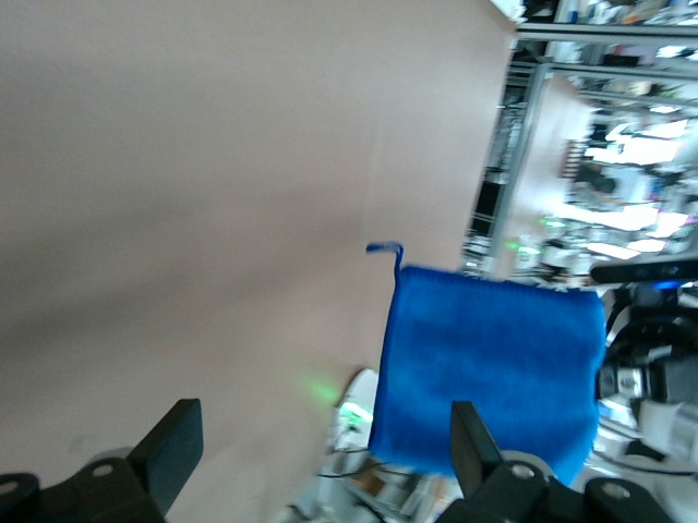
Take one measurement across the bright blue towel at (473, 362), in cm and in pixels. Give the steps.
Actual size: about 12.2 cm
Edge pixels: (381, 356), (595, 372)
Size in pixels = sqrt((595 - 381)^2 + (372 - 356)^2) = 215 px
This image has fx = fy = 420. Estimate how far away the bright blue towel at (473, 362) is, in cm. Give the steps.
Distance = focal length * actual size / size in pixels = 420 * 12.2 / 215 = 23.8 cm
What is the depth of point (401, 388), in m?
0.253
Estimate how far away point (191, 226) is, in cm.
51.3
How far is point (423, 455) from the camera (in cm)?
24.5
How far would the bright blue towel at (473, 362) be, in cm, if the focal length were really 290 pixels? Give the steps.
Distance = focal length * actual size / size in pixels = 290 * 12.2 / 215 = 16.5 cm
